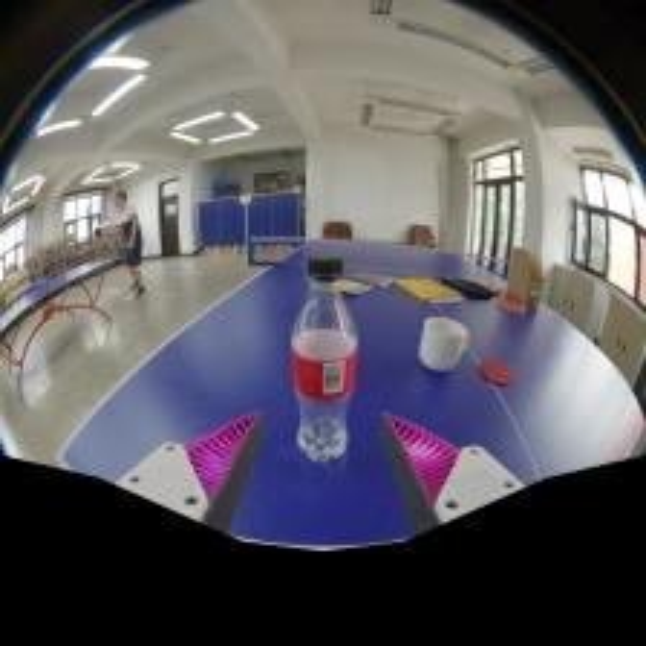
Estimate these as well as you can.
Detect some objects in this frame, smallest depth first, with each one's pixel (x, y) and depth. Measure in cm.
clear plastic bottle: [324, 335], 21.5 cm
white cup: [442, 344], 43.6 cm
red round coaster: [491, 370], 45.8 cm
red round coaster: [509, 304], 87.2 cm
brown cardboard box: [526, 269], 88.3 cm
yellow book: [428, 289], 98.0 cm
brown chair: [419, 235], 579.8 cm
brown chair: [333, 229], 588.1 cm

